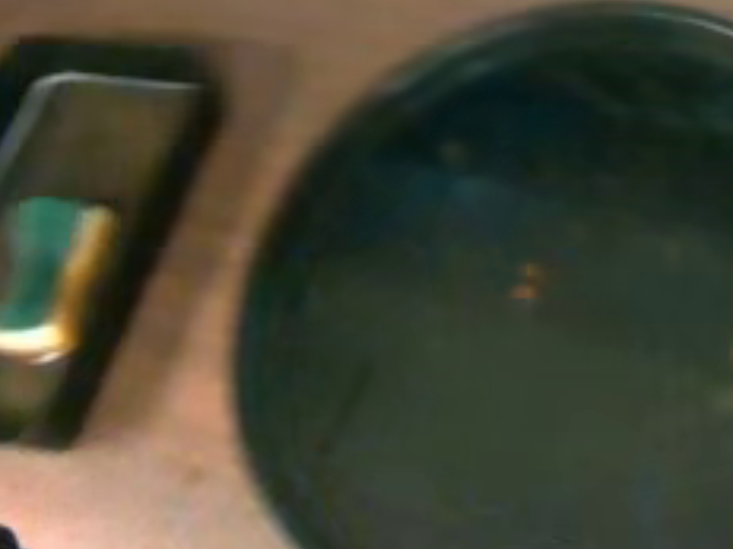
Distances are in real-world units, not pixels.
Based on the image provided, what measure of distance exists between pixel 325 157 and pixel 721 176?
23.7 centimetres

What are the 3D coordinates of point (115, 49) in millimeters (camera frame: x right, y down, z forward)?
(-172, -159, 747)

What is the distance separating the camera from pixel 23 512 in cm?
63.4

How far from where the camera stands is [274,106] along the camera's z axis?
69.1 centimetres

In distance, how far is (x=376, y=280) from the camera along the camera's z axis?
1.959ft

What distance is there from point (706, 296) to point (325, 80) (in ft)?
0.982

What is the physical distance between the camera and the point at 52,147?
29.87 inches

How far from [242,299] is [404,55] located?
0.190m

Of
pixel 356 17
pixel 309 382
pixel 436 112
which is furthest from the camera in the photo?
pixel 356 17

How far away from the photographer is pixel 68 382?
0.637m

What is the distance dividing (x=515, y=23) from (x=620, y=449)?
0.870 ft

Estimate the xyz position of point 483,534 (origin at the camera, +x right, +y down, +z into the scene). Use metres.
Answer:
(0.059, 0.126, 0.507)

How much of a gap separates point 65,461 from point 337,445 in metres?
0.177

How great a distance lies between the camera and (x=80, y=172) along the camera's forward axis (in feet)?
2.412

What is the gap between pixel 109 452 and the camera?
0.627m

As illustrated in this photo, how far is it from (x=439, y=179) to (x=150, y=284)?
19.5 centimetres

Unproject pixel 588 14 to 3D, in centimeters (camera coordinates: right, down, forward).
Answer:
(13.2, -15.4, 58.8)

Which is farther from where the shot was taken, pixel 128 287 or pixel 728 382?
pixel 128 287

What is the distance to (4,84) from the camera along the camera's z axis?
777 millimetres

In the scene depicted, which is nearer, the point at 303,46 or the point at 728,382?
the point at 728,382

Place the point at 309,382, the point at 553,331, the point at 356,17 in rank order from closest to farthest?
the point at 553,331 → the point at 309,382 → the point at 356,17

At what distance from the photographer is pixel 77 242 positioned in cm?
67.5

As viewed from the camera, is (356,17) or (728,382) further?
(356,17)
